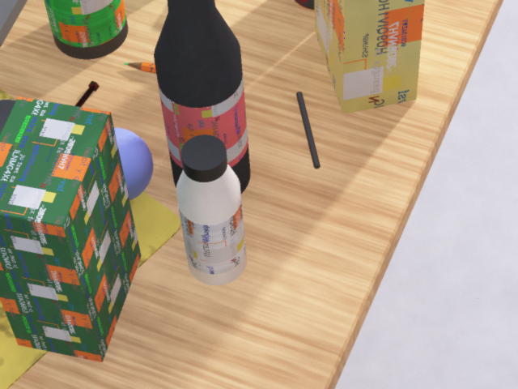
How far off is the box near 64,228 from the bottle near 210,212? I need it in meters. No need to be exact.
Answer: about 0.13 m
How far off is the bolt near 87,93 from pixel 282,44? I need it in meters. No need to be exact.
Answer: about 0.17 m
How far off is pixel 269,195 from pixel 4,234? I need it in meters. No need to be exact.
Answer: about 0.25 m
